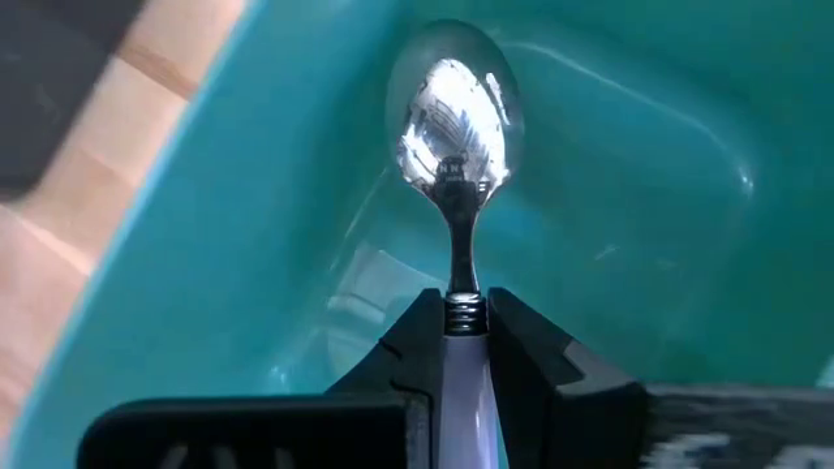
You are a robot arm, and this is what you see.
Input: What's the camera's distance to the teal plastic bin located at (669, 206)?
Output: approximately 14.1cm
